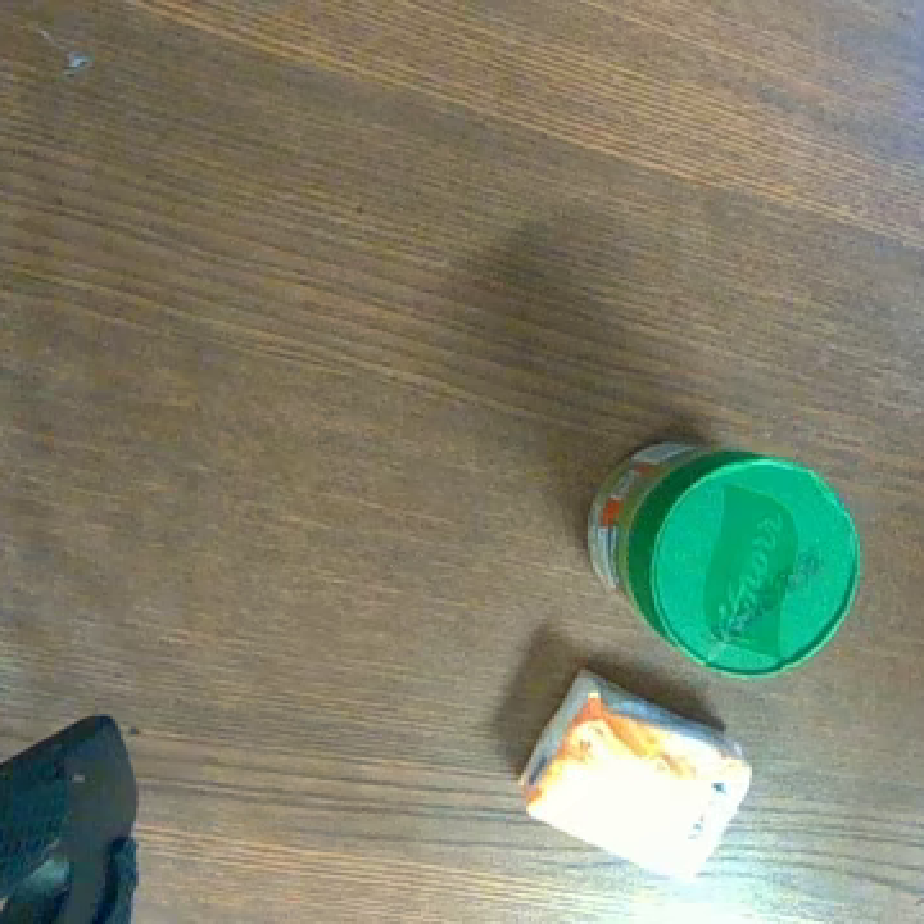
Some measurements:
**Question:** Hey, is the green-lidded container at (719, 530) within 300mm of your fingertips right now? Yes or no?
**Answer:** Yes.

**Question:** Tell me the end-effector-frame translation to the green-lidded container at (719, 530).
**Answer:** 50mm to the right, 51mm down, 138mm forward.

